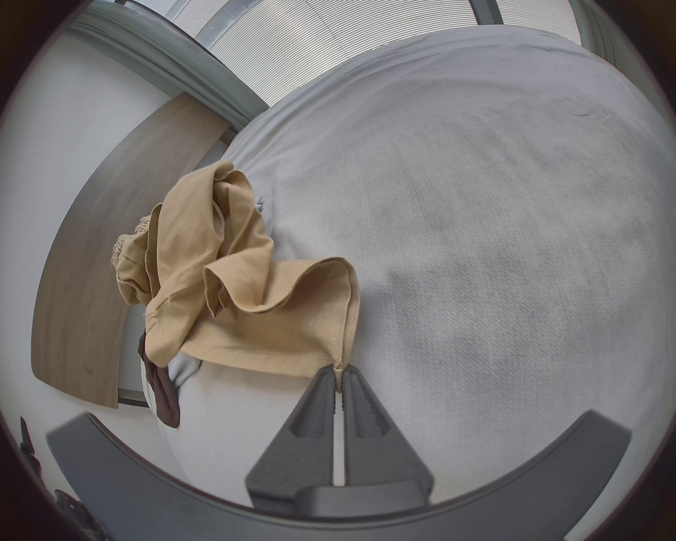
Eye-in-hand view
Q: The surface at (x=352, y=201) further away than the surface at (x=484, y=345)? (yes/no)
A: Yes.
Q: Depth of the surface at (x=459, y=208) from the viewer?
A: 9.6 cm.
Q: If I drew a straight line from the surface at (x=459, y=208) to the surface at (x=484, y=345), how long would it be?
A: 7.9 cm.
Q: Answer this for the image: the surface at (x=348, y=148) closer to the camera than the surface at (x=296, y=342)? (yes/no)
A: No.
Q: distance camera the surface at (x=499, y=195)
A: 8.4 cm.
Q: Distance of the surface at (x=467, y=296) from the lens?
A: 8.0 cm.
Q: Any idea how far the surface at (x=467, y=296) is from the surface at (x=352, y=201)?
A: 10.8 cm.
